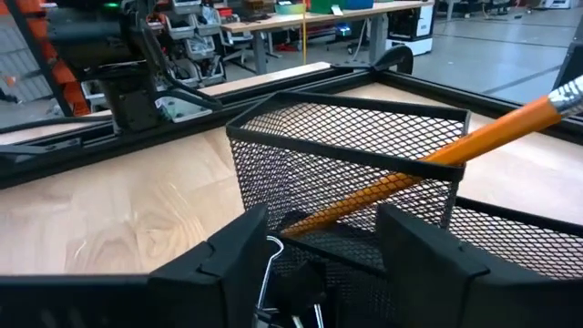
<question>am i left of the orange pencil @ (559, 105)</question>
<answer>yes</answer>
